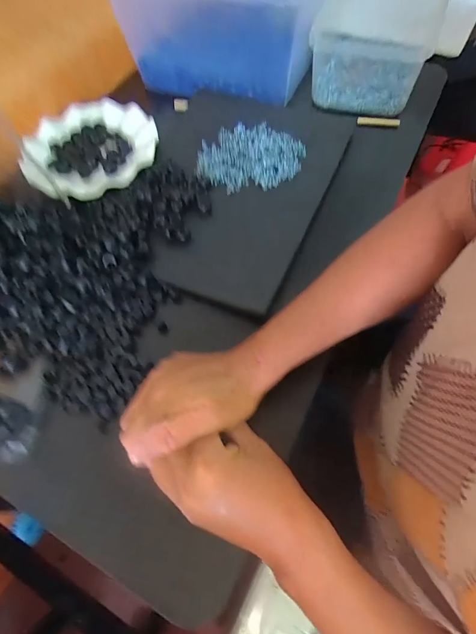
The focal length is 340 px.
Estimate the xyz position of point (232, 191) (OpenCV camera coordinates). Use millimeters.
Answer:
(-6, -160, 430)

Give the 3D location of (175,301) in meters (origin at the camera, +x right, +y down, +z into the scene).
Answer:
(-0.070, -0.018, 0.378)

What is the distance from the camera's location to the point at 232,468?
0.774ft

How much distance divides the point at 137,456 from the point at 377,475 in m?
0.224

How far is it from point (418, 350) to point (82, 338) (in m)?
0.308

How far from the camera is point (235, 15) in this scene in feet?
1.427

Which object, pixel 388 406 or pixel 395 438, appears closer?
pixel 395 438

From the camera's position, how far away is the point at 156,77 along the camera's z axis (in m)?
0.567

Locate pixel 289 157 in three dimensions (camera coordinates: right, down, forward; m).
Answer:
(0.069, -0.213, 0.451)

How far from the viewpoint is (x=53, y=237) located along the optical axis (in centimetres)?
38.2

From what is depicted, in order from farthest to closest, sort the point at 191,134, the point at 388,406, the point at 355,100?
the point at 191,134 > the point at 355,100 > the point at 388,406

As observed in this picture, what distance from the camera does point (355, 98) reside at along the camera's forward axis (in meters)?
0.503

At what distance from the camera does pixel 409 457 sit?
10.12 inches

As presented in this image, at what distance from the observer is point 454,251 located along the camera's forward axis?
10.29 inches

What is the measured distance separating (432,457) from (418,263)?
0.467 feet

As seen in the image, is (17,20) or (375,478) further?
(17,20)

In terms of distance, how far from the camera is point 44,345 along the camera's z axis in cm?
33.6

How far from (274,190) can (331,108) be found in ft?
0.648

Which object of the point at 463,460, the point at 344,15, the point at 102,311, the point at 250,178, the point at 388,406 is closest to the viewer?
the point at 463,460

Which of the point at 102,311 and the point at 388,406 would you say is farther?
the point at 102,311

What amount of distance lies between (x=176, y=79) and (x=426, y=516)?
67.1 centimetres

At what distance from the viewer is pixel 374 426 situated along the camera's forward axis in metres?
0.343

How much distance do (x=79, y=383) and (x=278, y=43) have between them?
0.507m
